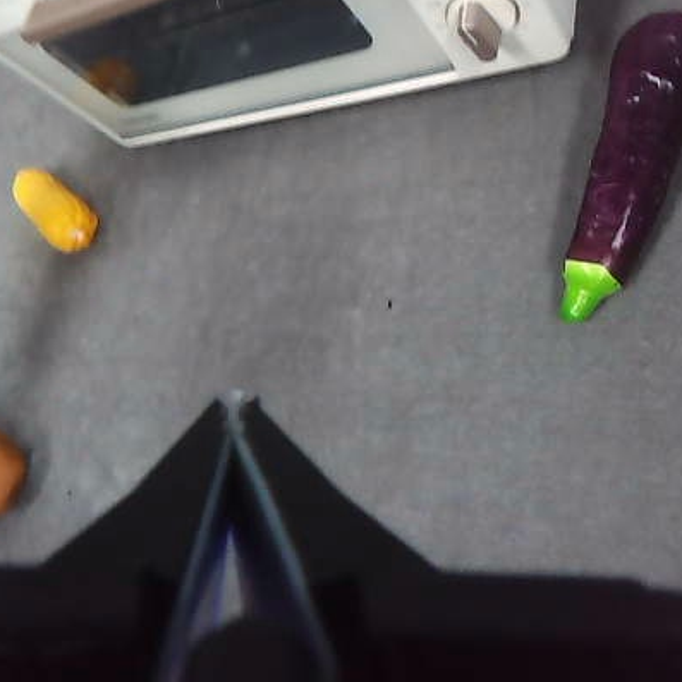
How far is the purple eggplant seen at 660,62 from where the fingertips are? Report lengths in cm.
34.9 centimeters
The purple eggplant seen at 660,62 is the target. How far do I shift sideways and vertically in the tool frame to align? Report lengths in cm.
20.8 centimeters right / 2.8 centimeters up
